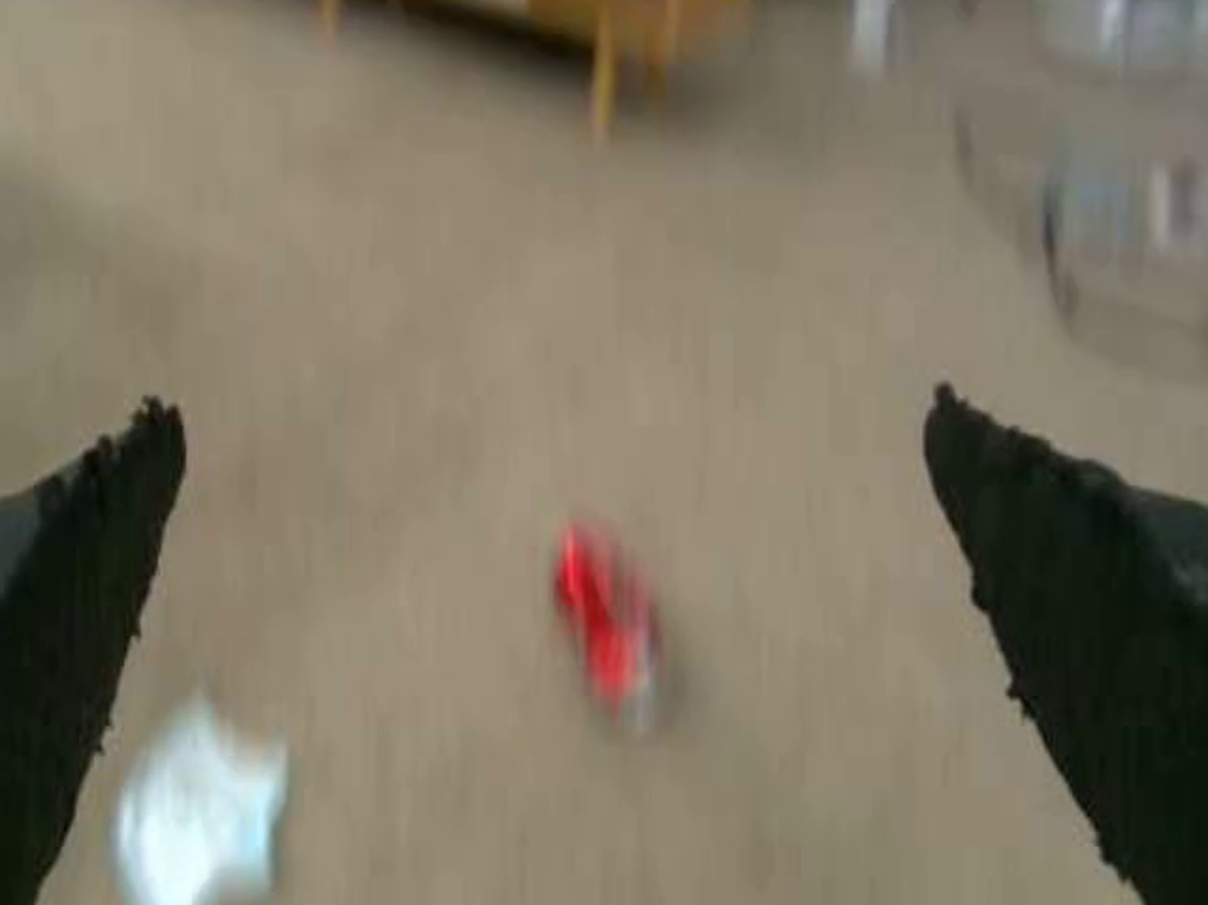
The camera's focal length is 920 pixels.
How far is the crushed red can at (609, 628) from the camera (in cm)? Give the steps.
Real size ~ 6.4 cm
Opposite edges: (579, 641), (654, 611)
Apparent size = sqrt((654 - 579)**2 + (641 - 611)**2) = 81 px
Depth = focal length * real size / apparent size = 920 * 6.4 / 81 = 72.7 cm
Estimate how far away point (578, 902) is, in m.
0.60
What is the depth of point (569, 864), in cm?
61.5
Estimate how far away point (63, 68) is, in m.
1.70
